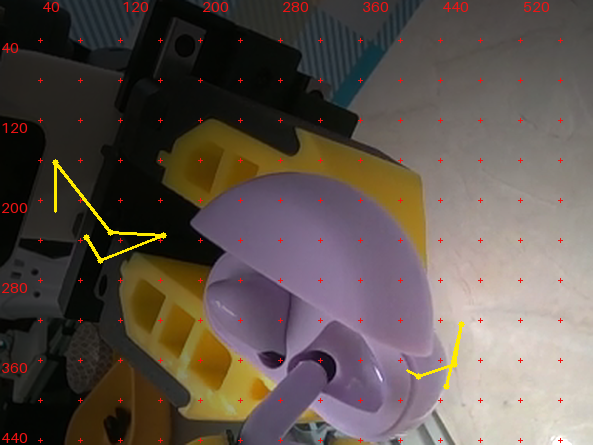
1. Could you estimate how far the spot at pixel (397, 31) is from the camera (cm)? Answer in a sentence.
The spot at pixel (397, 31) lies at roughly 77.0 cm from the camera.
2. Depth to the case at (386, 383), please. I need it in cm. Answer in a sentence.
In this image, the depth of the case at (386, 383) is roughly 10.0 cm.
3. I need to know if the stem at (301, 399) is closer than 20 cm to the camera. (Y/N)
Y
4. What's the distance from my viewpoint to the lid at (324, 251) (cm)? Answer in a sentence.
From the look of it, the lid at (324, 251) is 9.0 cm from the camera.
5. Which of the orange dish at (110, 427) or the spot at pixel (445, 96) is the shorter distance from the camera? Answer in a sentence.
Between the orange dish at (110, 427) and the spot at pixel (445, 96), the one closer to the camera is the spot at pixel (445, 96).
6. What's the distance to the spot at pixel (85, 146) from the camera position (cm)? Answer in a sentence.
The z-distance from the camera to the spot at pixel (85, 146) is 17.0 cm.
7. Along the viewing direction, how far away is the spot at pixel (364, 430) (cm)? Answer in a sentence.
The range from the camera to the spot at pixel (364, 430) is 10.2 cm.
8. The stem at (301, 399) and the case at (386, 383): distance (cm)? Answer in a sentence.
The straight-line distance between the stem at (301, 399) and the case at (386, 383) is 1.4 cm.
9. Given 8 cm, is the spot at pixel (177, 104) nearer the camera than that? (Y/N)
N
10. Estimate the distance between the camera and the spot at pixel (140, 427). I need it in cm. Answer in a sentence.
The range from the camera to the spot at pixel (140, 427) is 76.8 cm.
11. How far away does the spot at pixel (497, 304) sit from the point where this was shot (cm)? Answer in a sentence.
Looking through the camera, the spot at pixel (497, 304) is about 47.6 cm away.
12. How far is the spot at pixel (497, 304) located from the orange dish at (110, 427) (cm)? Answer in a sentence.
Taking depth into account, the spot at pixel (497, 304) and the orange dish at (110, 427) are 65.5 cm apart.
